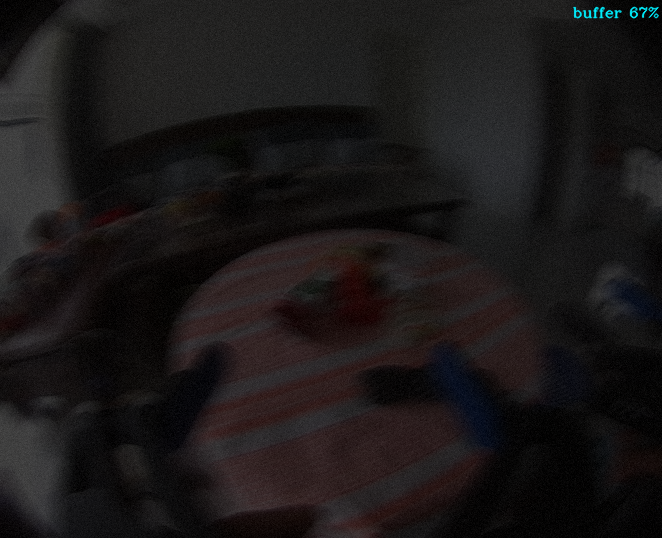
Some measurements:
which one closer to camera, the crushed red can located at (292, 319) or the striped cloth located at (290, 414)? The striped cloth
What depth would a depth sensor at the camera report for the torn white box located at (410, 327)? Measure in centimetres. 37.8 centimetres
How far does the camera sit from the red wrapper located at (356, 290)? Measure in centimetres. 42.6 centimetres
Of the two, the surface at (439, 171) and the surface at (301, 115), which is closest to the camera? The surface at (301, 115)
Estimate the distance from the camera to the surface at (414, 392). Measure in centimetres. 26.5 centimetres
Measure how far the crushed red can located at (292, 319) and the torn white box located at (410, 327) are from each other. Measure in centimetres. 18.2 centimetres
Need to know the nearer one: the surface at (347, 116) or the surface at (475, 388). The surface at (475, 388)
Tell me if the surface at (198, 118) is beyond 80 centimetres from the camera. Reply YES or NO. YES
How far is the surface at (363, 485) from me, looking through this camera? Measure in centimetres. 19.0 centimetres
